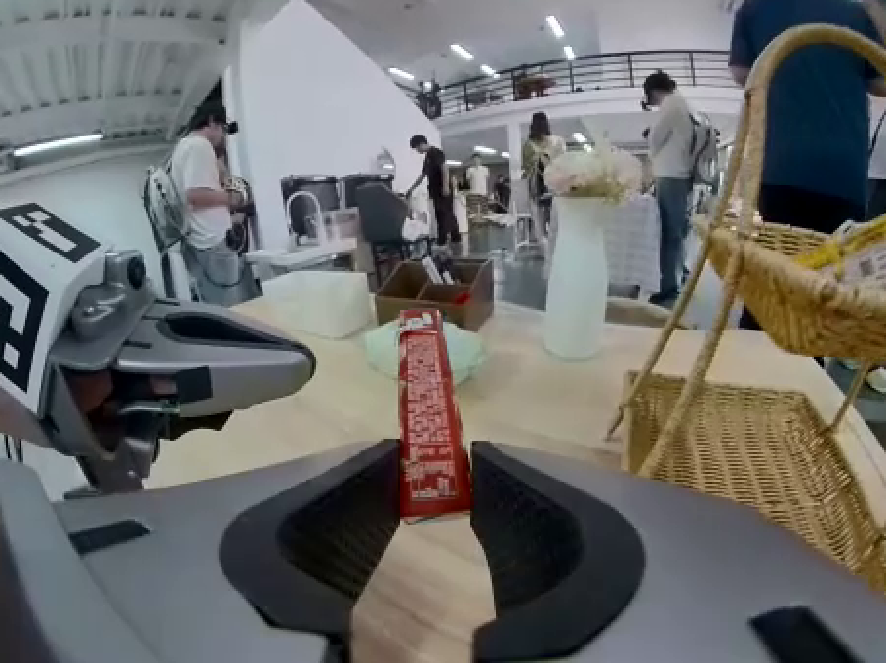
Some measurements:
The stick is at a depth of 0.12 m.
